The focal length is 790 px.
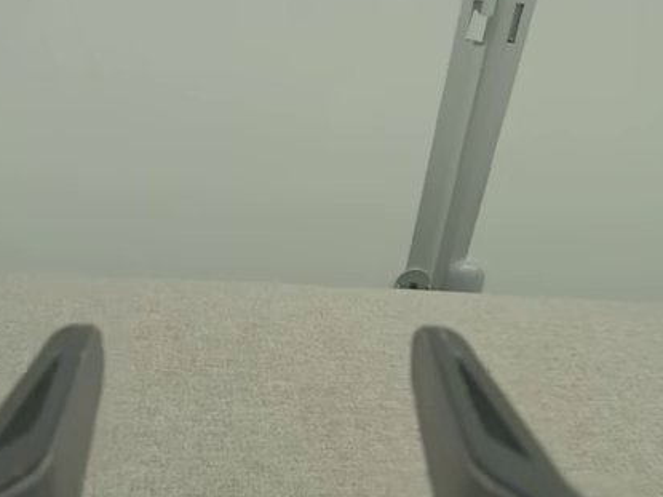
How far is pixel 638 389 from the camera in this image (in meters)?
0.416

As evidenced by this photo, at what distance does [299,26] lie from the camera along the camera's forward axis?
70.4 centimetres

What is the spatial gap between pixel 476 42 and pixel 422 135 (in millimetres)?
93

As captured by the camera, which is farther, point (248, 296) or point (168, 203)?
point (168, 203)

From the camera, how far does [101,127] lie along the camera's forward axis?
2.321ft

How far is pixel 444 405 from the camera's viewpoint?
0.094m

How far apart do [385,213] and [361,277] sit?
0.073 m

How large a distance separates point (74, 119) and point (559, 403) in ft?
1.641

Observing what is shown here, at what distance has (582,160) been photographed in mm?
818

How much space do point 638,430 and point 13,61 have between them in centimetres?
56.8

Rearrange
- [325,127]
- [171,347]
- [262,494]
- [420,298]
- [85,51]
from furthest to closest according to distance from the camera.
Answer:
[325,127] → [85,51] → [420,298] → [171,347] → [262,494]

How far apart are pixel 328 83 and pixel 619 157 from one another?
30.6 cm

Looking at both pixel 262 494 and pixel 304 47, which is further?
pixel 304 47

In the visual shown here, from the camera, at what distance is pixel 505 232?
2.762 ft

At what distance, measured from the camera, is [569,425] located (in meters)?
0.374

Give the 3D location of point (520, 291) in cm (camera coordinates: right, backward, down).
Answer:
(20.0, -86.9, 4.7)

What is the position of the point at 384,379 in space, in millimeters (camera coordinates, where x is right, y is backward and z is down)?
(26, -388, 65)

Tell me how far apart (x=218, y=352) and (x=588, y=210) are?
561 mm

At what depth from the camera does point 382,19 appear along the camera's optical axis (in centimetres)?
71.5

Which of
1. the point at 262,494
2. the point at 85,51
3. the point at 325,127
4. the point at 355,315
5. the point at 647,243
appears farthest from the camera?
the point at 647,243

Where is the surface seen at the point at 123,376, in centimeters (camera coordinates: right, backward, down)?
(-9.8, -35.8, 6.0)

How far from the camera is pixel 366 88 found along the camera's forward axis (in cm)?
73.8

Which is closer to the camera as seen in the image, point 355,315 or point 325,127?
point 355,315
